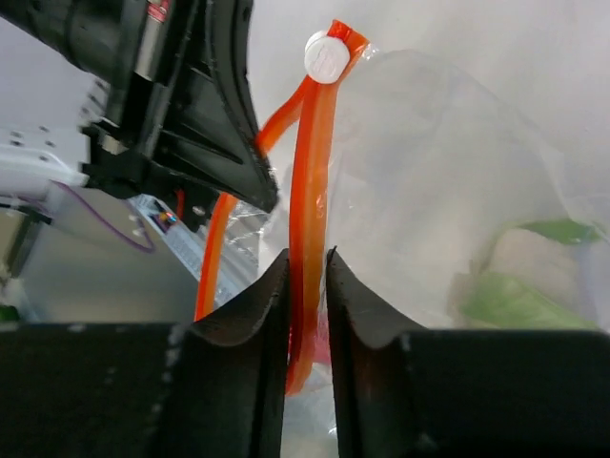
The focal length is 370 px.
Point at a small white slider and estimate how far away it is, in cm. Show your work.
Pixel: (326, 55)
Edge pixels: (314, 79), (334, 38)
Apparent size = √((334 − 314)² + (79 − 38)²) = 46 px
True size ≈ 1.5 cm
Distance = focal length × true size / apparent size = 370 × 1.5 / 46 = 12.1 cm
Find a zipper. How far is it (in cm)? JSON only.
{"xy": [310, 190], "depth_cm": 13.2}
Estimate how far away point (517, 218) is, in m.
0.353
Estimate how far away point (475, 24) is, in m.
0.386
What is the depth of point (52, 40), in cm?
19.7
